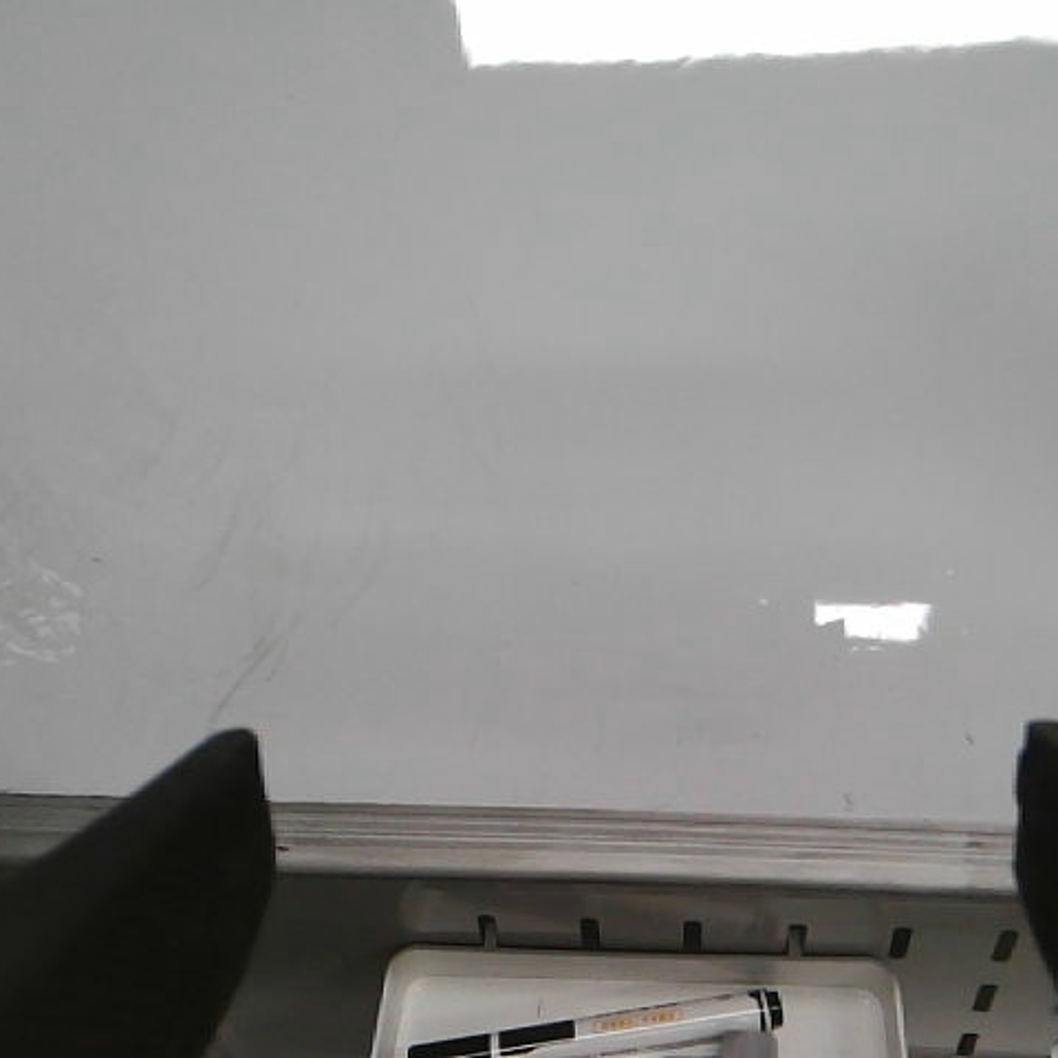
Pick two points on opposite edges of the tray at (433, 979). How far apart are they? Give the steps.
Physical span ≈ 19.9 cm
Edge pixels: (380, 1002), (902, 1002)
Span in pixels = 902 - 380 = 522 px
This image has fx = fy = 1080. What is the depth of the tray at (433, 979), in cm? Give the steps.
Depth = focal length * physical span / span in pixels = 1080 * 19.9 / 522 = 41.2 cm
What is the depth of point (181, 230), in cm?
31.3
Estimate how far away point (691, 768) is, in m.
0.309
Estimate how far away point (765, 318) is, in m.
0.306
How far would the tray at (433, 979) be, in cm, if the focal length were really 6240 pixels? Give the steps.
Depth = focal length * physical span / span in pixels = 6240 * 19.9 / 522 = 237.9 cm
